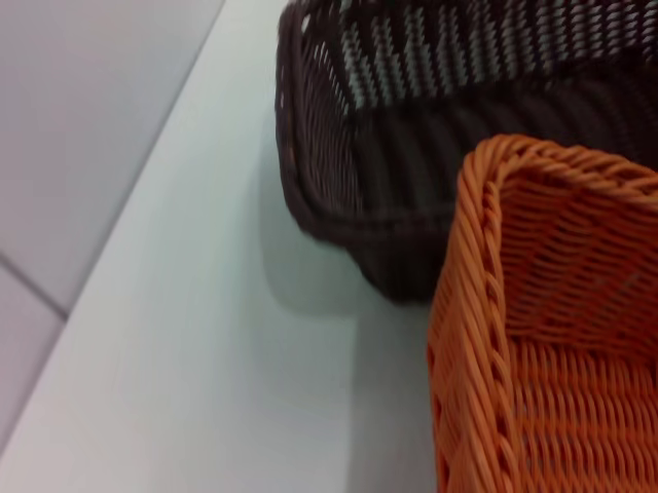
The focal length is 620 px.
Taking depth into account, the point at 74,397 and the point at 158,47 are 276 millimetres apart.
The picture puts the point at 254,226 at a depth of 434 millimetres.
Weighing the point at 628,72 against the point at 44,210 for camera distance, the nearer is the point at 44,210.
